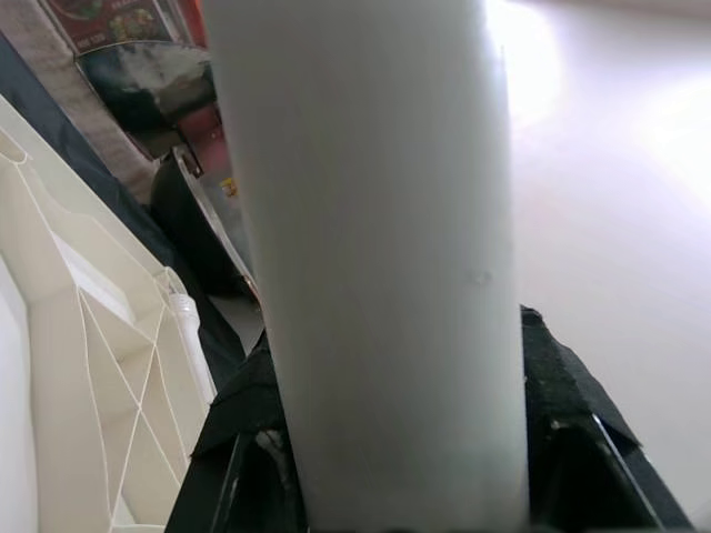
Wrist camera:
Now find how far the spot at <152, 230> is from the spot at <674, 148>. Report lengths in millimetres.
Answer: ~952 millimetres.
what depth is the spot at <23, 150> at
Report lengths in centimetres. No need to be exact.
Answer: ~33 centimetres.
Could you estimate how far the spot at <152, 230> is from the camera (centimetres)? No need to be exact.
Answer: ~72 centimetres.
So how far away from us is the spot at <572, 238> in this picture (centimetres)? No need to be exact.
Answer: ~78 centimetres.
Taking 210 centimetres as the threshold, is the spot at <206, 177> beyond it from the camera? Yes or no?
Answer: No.
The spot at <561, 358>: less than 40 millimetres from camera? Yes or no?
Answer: No.
